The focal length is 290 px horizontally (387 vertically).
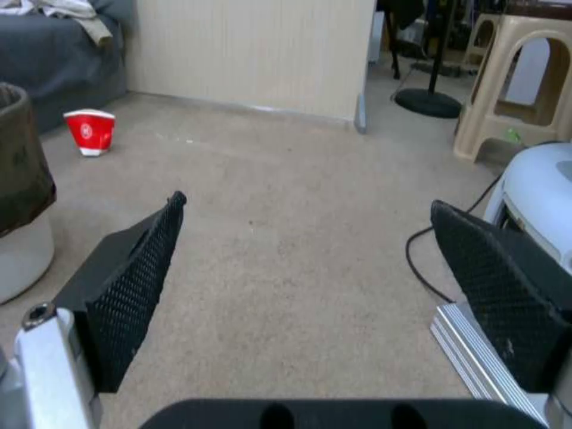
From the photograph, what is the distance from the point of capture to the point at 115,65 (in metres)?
1.340

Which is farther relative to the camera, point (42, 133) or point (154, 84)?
point (154, 84)

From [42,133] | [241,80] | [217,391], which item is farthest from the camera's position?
[241,80]

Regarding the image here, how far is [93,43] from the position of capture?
1.177 meters

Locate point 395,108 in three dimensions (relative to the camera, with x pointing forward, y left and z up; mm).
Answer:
(1681, -628, 460)

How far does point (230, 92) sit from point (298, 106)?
341 mm

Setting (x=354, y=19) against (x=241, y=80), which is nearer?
(x=354, y=19)

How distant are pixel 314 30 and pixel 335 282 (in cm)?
101.2

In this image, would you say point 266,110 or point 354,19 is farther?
point 266,110

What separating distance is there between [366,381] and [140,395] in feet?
1.108

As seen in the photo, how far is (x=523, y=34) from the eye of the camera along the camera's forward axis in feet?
3.229

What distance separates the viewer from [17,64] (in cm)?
92.1

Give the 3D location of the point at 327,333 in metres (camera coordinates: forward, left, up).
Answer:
(0.519, -0.072, -0.159)

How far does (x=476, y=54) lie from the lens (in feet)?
10.419

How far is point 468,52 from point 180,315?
383.0 cm

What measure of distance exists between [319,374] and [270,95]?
117.6cm

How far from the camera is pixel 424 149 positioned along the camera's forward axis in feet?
4.076

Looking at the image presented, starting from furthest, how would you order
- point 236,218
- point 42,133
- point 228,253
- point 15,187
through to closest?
1. point 42,133
2. point 236,218
3. point 228,253
4. point 15,187

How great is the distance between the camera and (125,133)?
1.141m

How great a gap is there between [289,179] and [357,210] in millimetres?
240

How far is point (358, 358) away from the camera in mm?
484

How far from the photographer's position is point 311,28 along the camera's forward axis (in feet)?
4.312

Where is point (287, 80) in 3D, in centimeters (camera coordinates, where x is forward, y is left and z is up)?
(140.9, -0.3, 48.6)
